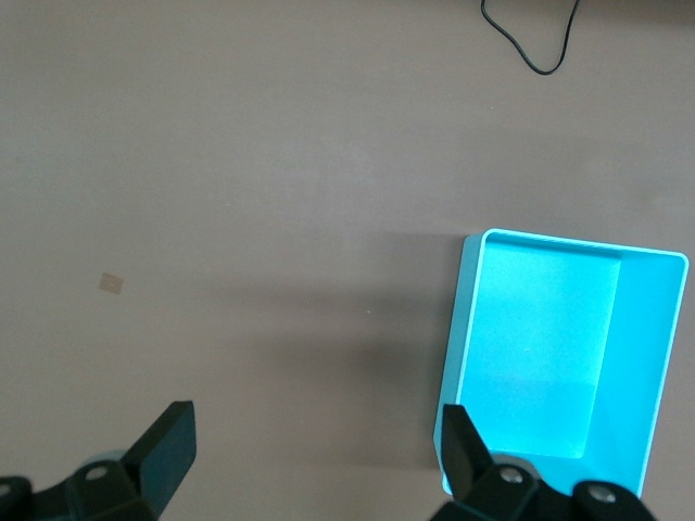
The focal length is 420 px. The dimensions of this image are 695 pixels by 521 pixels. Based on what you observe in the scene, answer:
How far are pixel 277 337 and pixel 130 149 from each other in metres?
0.317

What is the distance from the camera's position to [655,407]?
1.631 feet

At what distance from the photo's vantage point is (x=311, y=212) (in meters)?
0.563

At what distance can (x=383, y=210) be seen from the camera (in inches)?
22.23

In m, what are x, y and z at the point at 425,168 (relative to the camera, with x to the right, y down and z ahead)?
(0.100, -0.125, 0.561)

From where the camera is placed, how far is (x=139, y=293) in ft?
1.867

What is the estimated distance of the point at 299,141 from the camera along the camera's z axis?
0.555 metres

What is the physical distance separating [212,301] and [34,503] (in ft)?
1.584

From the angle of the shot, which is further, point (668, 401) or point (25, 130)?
point (668, 401)

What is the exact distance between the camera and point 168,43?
541mm

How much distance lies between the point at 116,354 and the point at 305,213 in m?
0.326

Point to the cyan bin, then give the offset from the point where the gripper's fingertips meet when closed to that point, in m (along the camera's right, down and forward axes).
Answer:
[469, 327], offset (0.148, 0.015, 0.319)

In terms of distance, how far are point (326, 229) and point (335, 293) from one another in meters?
0.088

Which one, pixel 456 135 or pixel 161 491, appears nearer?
pixel 161 491

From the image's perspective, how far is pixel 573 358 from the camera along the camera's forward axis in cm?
58.9

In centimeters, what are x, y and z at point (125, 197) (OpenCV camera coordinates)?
(-30.0, -8.7, 55.7)

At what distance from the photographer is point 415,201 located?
1.852 ft

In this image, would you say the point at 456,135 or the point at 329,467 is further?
the point at 329,467
